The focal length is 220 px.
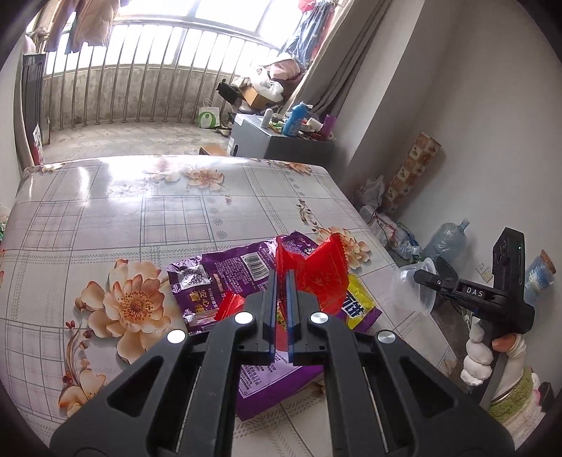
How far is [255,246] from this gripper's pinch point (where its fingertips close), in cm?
15.3

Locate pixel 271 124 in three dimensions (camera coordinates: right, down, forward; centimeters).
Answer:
(-6.1, -52.9, 108.0)

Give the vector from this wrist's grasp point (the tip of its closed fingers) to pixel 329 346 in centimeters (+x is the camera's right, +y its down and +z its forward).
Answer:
(1.6, 0.7, -6.6)

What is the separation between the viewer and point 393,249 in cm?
137.1

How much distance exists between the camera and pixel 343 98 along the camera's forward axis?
134.1cm

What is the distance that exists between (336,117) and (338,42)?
0.585 m

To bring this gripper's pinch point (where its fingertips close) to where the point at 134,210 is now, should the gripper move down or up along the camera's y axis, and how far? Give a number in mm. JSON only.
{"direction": "up", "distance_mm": 54}

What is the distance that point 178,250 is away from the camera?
0.239 meters

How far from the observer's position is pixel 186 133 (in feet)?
5.663

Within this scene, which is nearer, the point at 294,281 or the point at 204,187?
the point at 294,281

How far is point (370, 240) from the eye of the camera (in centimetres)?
41.0

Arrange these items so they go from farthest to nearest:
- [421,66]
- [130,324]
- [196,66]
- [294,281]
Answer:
1. [196,66]
2. [421,66]
3. [130,324]
4. [294,281]

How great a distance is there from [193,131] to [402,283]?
6.817 feet

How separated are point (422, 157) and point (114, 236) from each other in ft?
5.602

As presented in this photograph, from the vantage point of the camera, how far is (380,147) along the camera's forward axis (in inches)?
56.68

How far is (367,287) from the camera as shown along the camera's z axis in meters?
0.305

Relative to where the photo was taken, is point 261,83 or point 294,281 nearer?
point 294,281

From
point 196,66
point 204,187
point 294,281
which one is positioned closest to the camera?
point 294,281

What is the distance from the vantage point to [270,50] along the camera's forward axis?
1772mm

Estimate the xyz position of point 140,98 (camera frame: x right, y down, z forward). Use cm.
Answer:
(-137.6, -121.0, 149.2)

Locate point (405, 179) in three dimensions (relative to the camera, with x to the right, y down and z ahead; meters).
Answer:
(0.934, -0.336, 1.441)

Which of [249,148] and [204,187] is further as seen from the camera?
[249,148]

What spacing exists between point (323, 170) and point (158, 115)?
2.018 m

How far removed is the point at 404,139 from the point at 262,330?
6.334 ft

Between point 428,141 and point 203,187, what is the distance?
5.024 feet

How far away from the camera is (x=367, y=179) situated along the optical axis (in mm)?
1542

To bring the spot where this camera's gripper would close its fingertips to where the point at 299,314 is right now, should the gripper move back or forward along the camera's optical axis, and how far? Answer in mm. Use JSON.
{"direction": "back", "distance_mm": 46}
